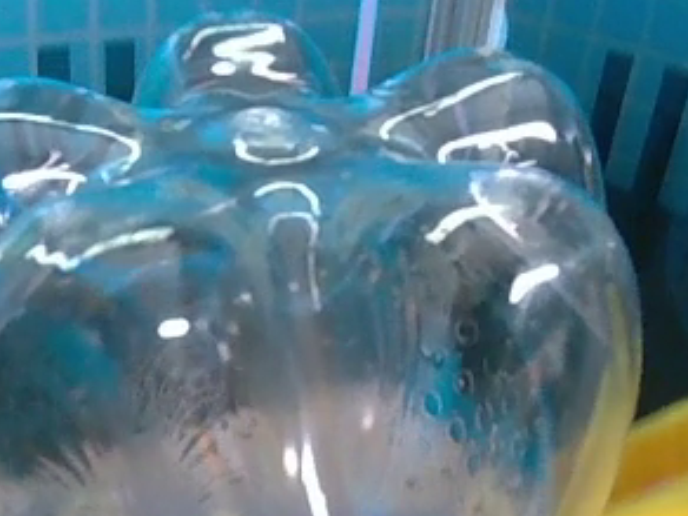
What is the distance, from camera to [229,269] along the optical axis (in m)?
0.062

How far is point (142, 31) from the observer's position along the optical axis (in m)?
0.551

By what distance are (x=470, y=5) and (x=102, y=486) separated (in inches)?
26.23

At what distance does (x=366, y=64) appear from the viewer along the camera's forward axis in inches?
26.68

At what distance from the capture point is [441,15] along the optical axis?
0.692m

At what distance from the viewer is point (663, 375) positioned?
0.645 metres

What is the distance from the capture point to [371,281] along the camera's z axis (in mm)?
64

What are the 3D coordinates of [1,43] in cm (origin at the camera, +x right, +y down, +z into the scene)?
(-19.0, -11.9, 49.8)

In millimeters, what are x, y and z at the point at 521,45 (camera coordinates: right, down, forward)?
(126, -151, 682)

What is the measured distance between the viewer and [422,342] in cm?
6.3

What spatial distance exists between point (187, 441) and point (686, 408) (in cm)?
13.9

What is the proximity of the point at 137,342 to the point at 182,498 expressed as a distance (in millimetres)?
10

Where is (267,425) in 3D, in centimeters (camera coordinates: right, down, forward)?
(-0.5, 1.1, 5.8)

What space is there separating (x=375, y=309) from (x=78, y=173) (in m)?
0.031

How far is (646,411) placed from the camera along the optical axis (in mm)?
657

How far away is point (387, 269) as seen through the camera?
0.065 meters
